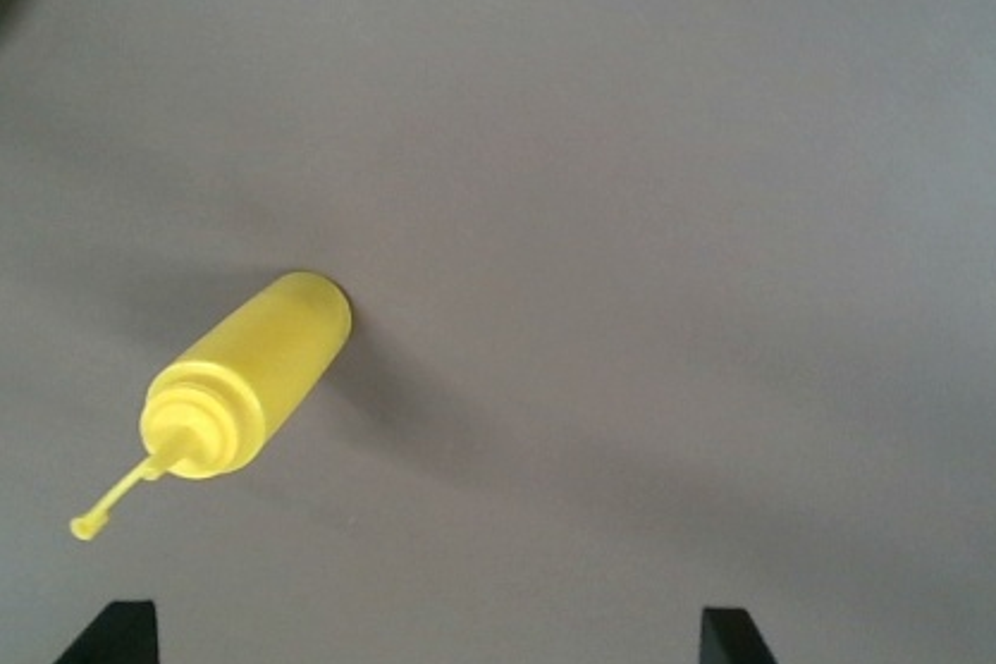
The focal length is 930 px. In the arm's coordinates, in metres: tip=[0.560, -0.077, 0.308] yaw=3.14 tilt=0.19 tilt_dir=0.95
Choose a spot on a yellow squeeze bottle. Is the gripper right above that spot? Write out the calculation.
Yellow squeeze bottle: pixel (230, 392)
Where the gripper would land: (538, 246)
Gap right in the image ≈ -0.106 m
Gap up in the image ≈ -0.025 m
Image right, in the arm's axes = (cos(yaw), sin(yaw)) = (cos(3.14), sin(3.14)) = (-1.000, 0.002)
Image up, in the arm's axes = (-sin(yaw), cos(yaw)) = (-0.002, -1.000)
Move = gap right × image right + gap up × image up = -0.106 × (-1.000, 0.002) + (-0.025) × (-0.002, -1.000) = (0.106, 0.025) m
Goal = tip + move = (0.560, -0.077) + (0.106, 0.025) = (0.666, -0.052) m
Length of the move = √(0.106² + 0.025²) = 0.109 m
Lined up (within 0.02 m)? 0.109 ≥ 0.02, so no
